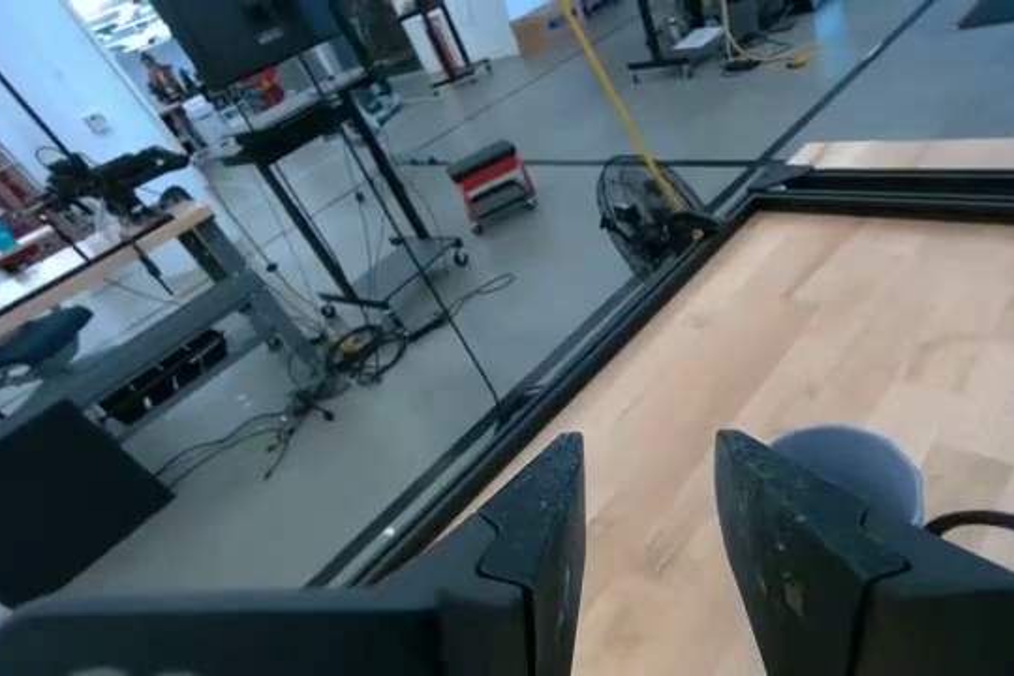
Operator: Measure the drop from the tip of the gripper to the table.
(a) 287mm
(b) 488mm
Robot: a
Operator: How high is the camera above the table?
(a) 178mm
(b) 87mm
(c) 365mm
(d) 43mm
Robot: c
